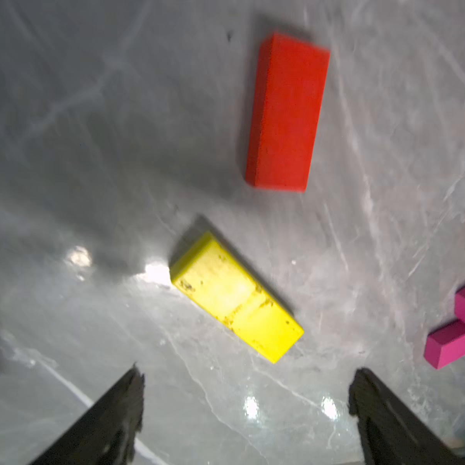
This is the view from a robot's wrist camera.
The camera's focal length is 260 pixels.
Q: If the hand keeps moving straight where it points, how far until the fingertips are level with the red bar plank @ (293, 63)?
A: 2.6 in.
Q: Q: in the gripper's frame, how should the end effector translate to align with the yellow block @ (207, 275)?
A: Left by 0.9 in, then up by 0.5 in.
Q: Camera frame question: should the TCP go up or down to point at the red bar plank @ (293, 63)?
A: Up.
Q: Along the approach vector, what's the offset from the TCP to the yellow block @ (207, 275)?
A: 1.8 in.
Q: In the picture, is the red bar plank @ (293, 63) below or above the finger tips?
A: Above.
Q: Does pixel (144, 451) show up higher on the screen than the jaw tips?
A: No.
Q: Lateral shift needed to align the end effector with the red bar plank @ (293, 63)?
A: Right by 0.7 in.
